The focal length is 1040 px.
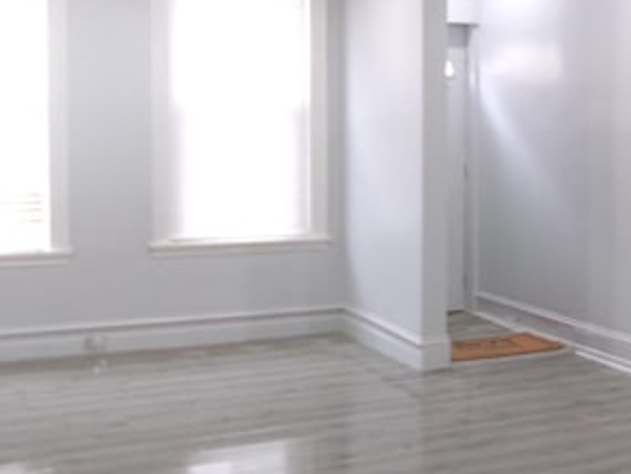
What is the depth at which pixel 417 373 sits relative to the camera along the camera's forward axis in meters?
6.09

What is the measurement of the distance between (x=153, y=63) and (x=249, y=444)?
9.47 ft

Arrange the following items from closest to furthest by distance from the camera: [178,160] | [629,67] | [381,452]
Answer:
[381,452] < [629,67] < [178,160]

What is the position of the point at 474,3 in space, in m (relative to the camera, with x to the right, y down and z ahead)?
(1.16, -1.70, 7.43)

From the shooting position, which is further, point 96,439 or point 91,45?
point 91,45

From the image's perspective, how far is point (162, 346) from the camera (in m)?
6.98

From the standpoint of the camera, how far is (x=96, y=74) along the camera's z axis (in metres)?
6.72

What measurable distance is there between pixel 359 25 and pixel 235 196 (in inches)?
55.4

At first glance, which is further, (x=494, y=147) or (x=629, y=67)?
(x=494, y=147)

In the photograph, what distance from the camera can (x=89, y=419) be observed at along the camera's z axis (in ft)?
17.8

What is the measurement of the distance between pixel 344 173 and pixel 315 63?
789 mm

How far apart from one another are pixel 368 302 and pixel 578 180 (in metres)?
1.60

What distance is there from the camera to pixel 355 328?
23.3ft

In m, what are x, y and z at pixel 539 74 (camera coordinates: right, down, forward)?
(1.48, -1.08, 6.75)

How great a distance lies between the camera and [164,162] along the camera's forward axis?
6.91m

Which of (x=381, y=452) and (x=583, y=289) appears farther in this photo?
(x=583, y=289)

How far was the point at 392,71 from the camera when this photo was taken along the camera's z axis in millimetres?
6367

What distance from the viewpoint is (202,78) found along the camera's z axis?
6.92 m

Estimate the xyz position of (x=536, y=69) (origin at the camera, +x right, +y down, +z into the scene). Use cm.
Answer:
(147, -111, 678)

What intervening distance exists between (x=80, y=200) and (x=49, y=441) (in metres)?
2.07

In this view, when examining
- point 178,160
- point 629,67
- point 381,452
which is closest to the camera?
point 381,452

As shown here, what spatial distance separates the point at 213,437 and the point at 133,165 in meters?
2.38

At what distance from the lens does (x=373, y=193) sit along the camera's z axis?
6779 millimetres
